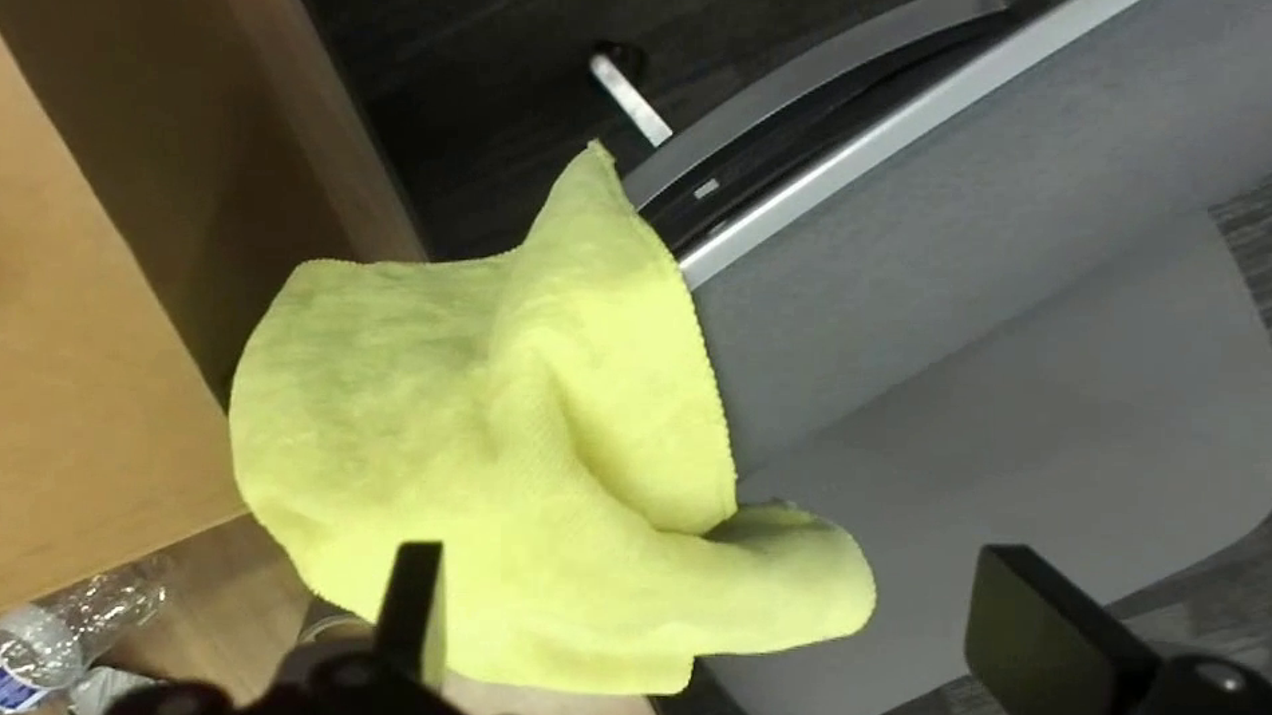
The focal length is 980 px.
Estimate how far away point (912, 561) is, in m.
0.86
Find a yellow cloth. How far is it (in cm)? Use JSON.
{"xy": [477, 409], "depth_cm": 24.7}
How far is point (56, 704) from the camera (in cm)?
72.1
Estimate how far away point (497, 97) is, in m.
1.24
